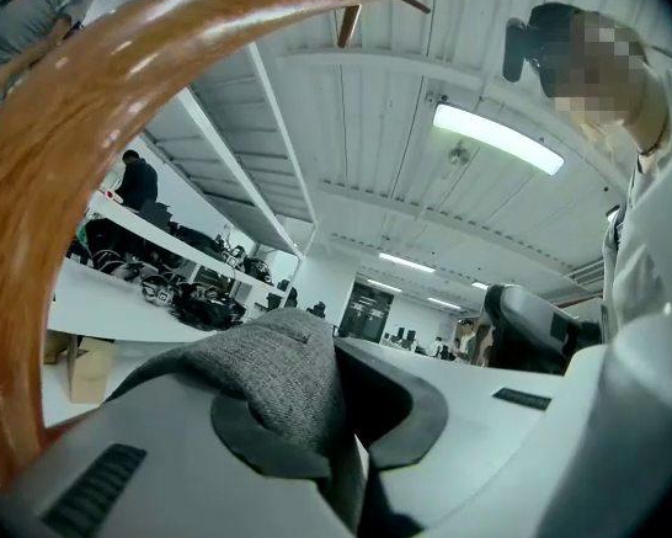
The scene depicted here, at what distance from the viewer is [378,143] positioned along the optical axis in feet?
6.089

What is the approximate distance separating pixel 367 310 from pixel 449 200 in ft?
14.597

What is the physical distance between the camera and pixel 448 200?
2.309 meters

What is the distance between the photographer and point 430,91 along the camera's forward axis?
110.5 cm

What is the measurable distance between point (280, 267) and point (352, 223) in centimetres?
301.2

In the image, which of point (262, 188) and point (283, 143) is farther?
point (262, 188)

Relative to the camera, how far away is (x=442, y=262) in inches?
165.44

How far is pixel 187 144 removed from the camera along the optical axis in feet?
1.906

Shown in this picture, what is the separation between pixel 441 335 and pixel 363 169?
6.140 meters

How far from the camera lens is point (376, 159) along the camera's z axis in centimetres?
210.0

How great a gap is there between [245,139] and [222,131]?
208 mm

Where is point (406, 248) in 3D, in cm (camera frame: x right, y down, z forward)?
(163.9, -46.4, 417.0)

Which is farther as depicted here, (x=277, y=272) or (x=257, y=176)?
(x=277, y=272)

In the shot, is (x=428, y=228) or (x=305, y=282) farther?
(x=305, y=282)

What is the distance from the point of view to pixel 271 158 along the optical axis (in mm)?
1137

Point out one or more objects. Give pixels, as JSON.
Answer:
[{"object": "curved wooden hook", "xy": [52, 158]}]

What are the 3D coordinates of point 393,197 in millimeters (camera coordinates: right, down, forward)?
(900, -1091, 2702)

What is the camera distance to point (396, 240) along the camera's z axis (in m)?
3.996
